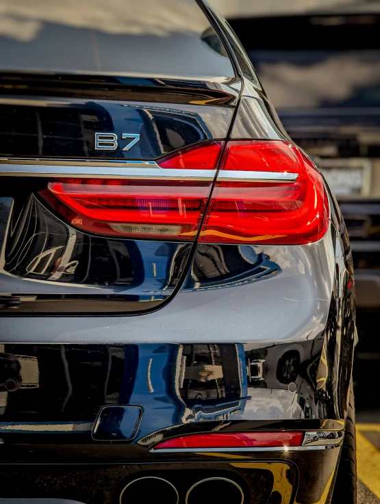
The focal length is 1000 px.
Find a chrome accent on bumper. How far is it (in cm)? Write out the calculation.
Pixel: (322, 438)
Edges: (303, 440), (342, 435)
Apparent size = √((342 - 303)² + (440 - 435)²) = 39 px
Real size ≈ 7.8 cm
Depth = focal length · real size / apparent size = 1000 · 7.8 / 39 = 200.0 cm
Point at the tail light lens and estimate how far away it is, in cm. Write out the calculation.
Pixel: (183, 195)
Edges: (48, 202), (325, 191)
Apparent size = √((325 - 48)² + (202 - 191)²) = 277 px
Real size ≈ 54.6 cm
Depth = focal length · real size / apparent size = 1000 · 54.6 / 277 = 197.1 cm
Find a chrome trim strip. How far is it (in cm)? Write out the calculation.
Pixel: (245, 449)
Edges: (149, 451), (339, 445)
Apparent size = √((339 - 149)² + (451 - 445)²) = 190 px
Real size ≈ 36.9 cm
Depth = focal length · real size / apparent size = 1000 · 36.9 / 190 = 194.2 cm
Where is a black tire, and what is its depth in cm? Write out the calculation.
Pixel: (346, 461)
Edges: (344, 501), (352, 383)
Apparent size = √((352 - 344)² + (501 - 383)²) = 118 px
Real size ≈ 27.5 cm
Depth = focal length · real size / apparent size = 1000 · 27.5 / 118 = 233.1 cm
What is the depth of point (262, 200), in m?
1.98
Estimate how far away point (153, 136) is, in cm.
193.4
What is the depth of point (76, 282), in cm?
192.1
